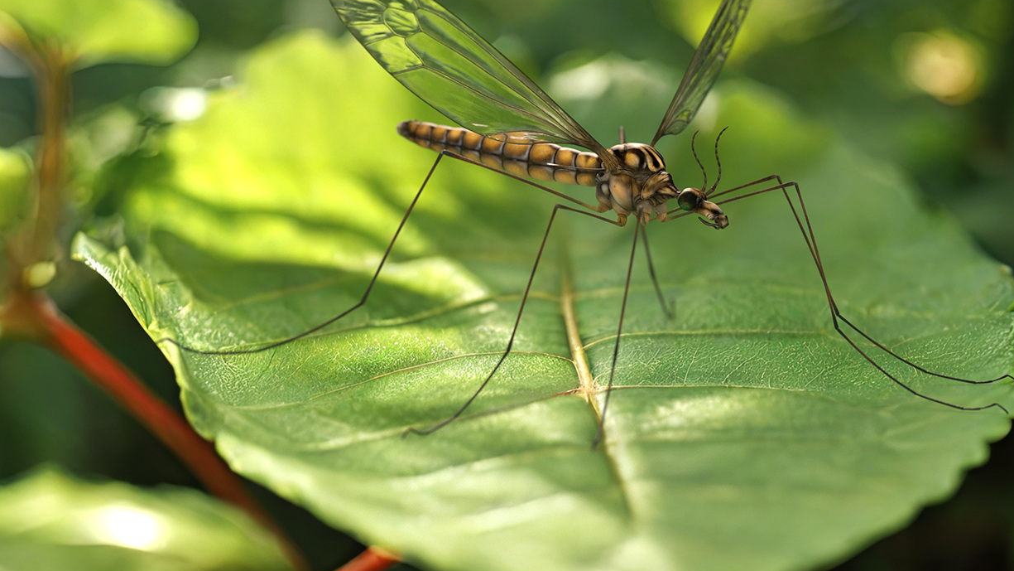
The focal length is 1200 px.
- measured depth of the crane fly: 7.8 centimetres
